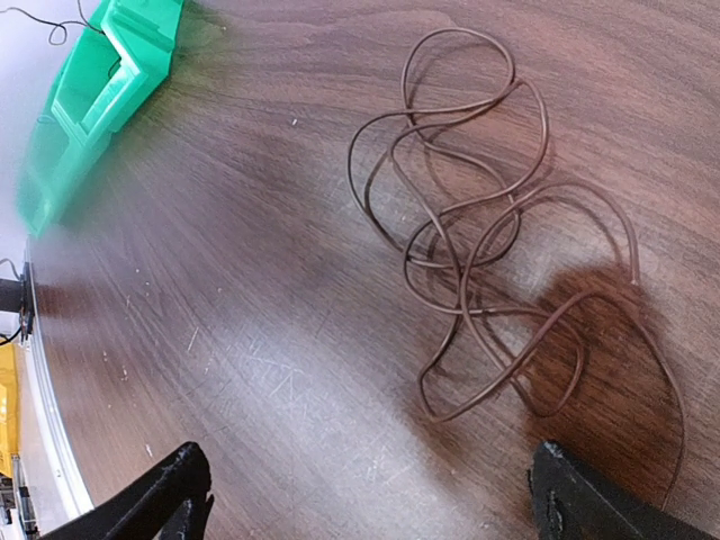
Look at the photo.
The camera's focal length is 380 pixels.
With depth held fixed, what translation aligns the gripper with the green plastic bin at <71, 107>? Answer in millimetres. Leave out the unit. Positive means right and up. (-293, 121)
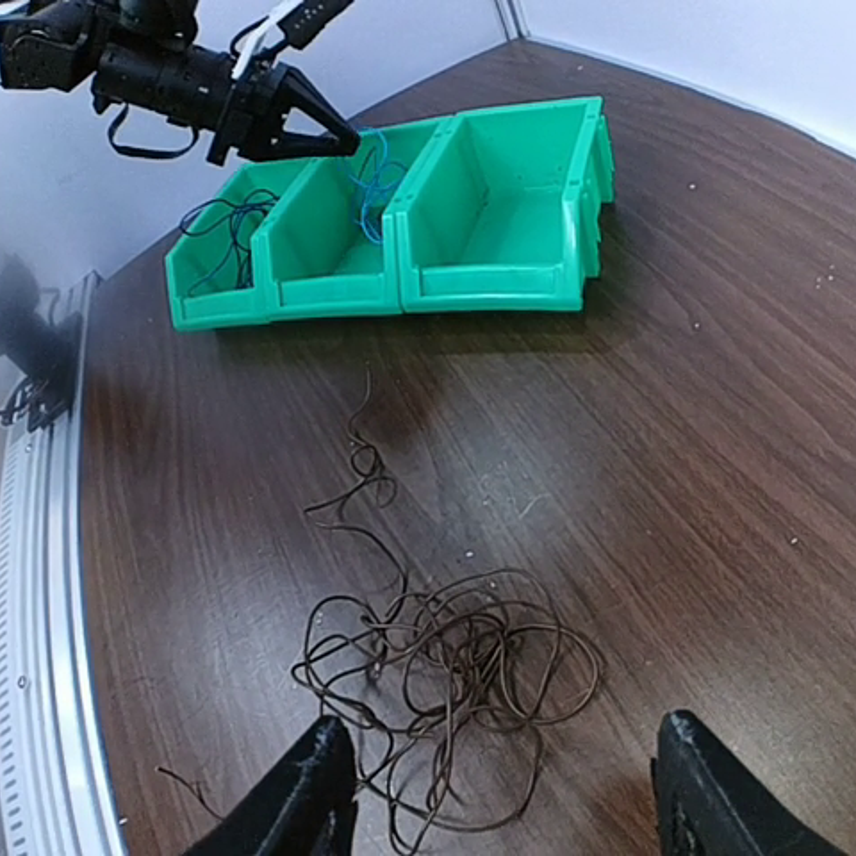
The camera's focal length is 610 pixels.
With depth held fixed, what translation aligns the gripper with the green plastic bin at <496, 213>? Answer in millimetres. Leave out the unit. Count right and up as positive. (-2, 54)
